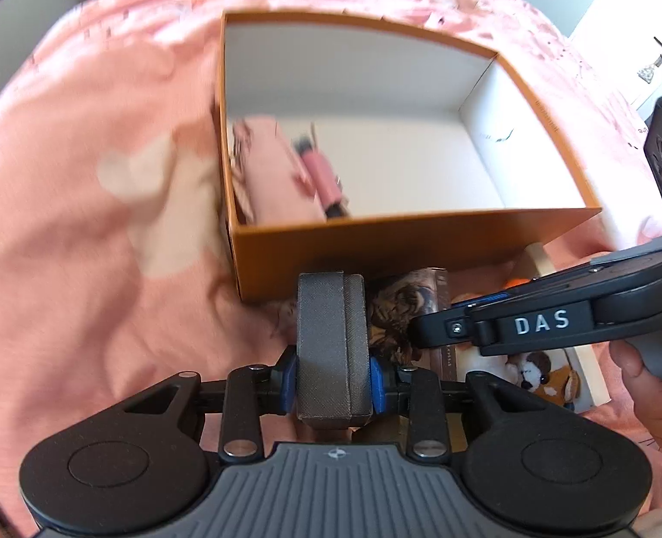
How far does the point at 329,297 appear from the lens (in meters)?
0.152

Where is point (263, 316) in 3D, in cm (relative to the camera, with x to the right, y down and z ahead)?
(-4.9, 3.4, 22.7)

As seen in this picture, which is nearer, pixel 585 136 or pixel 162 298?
pixel 162 298

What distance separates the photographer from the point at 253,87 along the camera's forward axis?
0.925 feet

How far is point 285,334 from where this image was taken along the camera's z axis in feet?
0.757

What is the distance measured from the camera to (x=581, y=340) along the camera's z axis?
2.94 inches

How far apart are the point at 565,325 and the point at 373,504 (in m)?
0.078

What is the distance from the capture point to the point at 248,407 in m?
0.077

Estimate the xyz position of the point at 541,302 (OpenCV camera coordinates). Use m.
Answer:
(0.069, 0.011, 0.089)

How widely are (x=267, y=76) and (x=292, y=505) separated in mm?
330

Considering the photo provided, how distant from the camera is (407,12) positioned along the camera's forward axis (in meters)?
0.434

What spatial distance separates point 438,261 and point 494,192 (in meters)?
0.174

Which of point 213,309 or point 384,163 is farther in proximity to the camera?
point 384,163

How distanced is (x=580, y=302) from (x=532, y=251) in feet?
0.676

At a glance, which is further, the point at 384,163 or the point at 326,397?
the point at 384,163

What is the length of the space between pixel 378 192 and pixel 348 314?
0.177m

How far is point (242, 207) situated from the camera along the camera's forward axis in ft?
0.552

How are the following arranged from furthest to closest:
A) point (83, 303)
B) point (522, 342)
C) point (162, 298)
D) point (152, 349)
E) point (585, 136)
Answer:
point (585, 136)
point (162, 298)
point (152, 349)
point (83, 303)
point (522, 342)

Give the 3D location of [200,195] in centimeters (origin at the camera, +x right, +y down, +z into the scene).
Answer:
(-9.6, -5.4, 21.9)

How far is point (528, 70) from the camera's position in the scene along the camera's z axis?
1.047ft

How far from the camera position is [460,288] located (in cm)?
27.7

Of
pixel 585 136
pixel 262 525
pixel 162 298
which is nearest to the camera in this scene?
pixel 262 525

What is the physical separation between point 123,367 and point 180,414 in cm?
9.5
